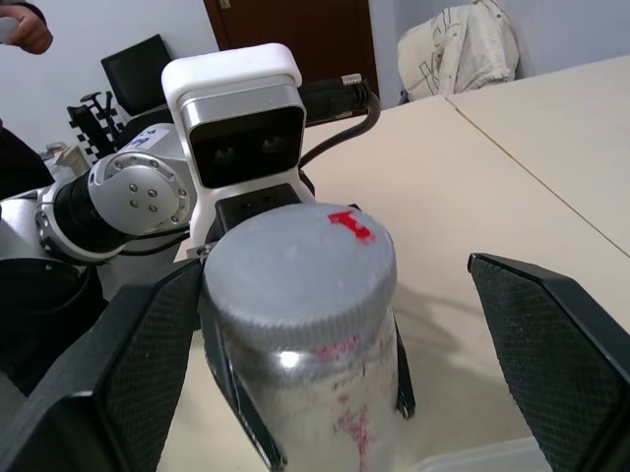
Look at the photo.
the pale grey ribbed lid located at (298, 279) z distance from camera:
3.4 inches.
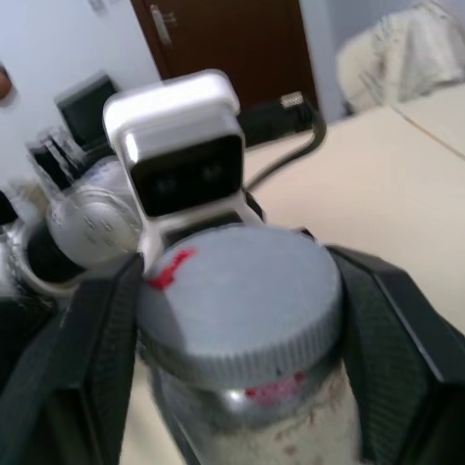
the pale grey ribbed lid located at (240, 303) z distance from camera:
3.2 inches.
